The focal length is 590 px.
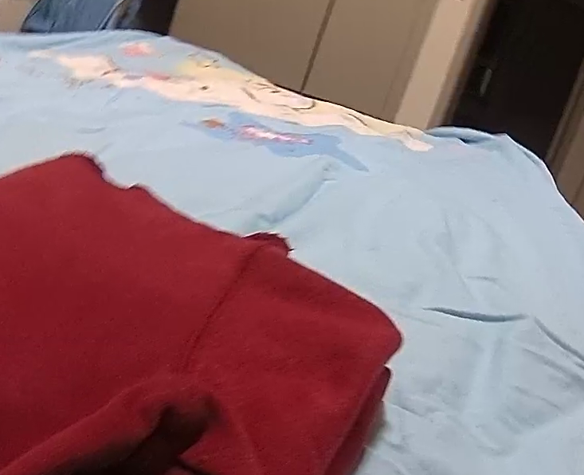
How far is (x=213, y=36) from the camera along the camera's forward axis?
10.330 ft

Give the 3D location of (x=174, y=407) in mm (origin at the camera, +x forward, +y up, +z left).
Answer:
(181, -53, 38)

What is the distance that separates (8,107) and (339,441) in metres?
0.696

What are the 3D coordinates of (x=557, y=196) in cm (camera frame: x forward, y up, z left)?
(97.5, 9.0, -46.2)

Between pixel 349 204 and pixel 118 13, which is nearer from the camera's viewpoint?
pixel 349 204

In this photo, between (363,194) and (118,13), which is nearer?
(363,194)

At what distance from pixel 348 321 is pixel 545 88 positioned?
4516 mm

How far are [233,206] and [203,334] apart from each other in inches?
12.03

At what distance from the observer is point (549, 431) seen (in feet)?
1.054

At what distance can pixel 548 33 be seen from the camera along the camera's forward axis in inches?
161.11

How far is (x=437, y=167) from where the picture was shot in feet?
3.342

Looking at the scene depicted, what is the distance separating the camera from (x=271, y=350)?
26.1cm

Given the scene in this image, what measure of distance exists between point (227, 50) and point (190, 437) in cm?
318.1

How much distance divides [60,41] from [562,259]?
143.6cm

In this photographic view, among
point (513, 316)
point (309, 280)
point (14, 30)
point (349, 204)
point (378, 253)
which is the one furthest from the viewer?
point (14, 30)

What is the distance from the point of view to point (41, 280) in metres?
0.235

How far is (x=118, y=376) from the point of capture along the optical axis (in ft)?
0.671

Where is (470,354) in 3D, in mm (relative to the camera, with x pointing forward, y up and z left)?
(386, -77, -122)

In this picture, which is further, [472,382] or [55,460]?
[472,382]

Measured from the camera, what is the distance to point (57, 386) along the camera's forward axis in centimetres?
18.9

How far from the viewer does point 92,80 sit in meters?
1.143

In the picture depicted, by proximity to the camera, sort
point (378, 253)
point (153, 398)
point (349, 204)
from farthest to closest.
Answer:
point (349, 204)
point (378, 253)
point (153, 398)

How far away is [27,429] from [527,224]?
73.9 centimetres
